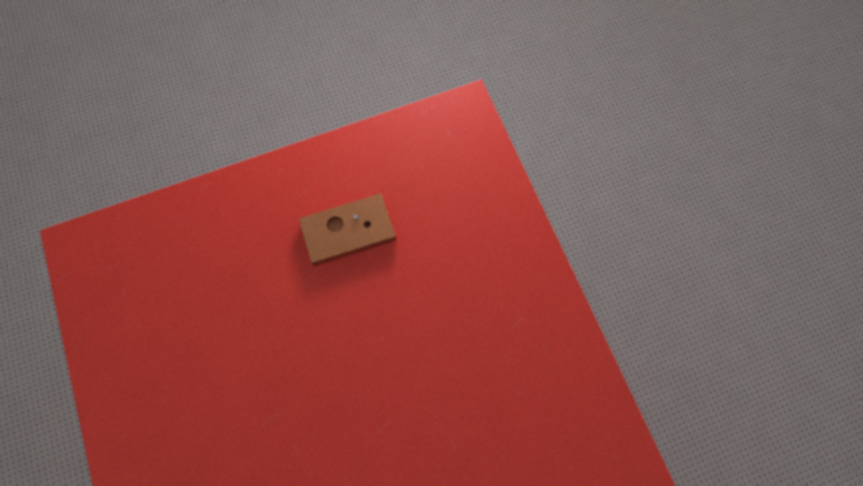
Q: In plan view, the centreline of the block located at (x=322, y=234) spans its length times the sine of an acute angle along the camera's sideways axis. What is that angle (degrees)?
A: 72 degrees
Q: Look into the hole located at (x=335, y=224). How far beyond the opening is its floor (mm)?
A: 15 mm
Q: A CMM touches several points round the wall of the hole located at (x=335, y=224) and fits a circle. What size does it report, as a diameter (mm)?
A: 25 mm
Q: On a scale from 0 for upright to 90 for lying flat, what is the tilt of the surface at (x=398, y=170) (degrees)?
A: 90 degrees
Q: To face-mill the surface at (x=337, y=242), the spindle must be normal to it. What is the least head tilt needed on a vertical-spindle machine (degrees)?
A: 0 degrees
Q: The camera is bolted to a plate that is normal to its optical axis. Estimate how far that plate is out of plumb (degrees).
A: 71 degrees
